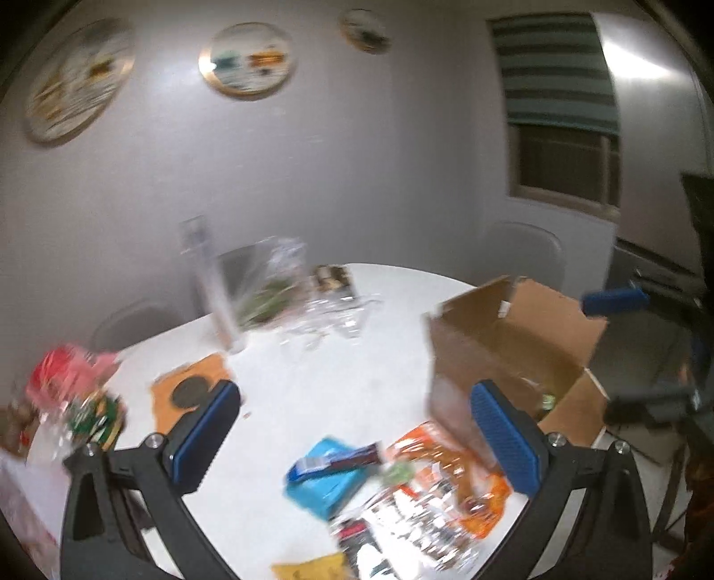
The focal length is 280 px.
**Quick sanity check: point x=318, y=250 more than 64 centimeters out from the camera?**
Yep.

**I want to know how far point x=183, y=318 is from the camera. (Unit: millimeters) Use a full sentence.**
Measured from the camera, point x=183, y=318 is 1027 millimeters away.

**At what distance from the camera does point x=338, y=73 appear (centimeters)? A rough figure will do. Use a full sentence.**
The estimated depth of point x=338, y=73 from the camera is 98 centimeters.

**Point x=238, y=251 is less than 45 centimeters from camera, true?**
Nope.

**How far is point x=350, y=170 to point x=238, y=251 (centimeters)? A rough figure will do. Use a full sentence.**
A straight line from point x=350, y=170 to point x=238, y=251 would be 67 centimeters long.

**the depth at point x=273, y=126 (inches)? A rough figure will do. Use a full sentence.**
Along the camera's viewing axis, point x=273, y=126 is 38 inches out.

